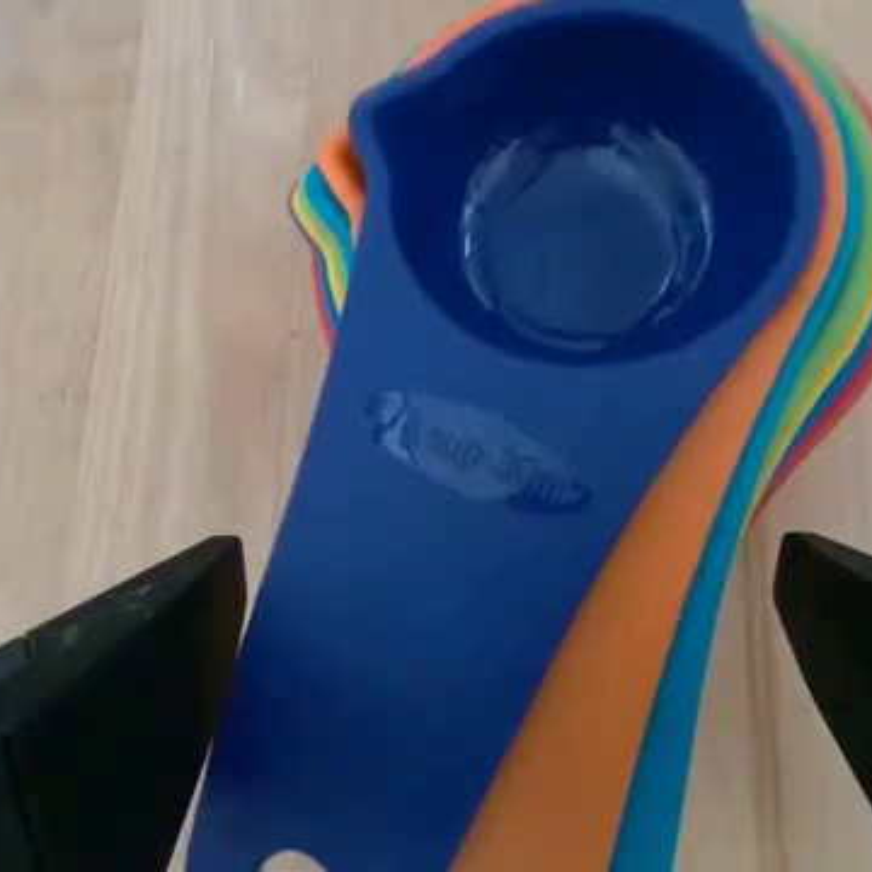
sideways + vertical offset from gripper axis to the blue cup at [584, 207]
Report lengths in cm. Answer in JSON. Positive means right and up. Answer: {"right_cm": 1.2, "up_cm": 4.9}
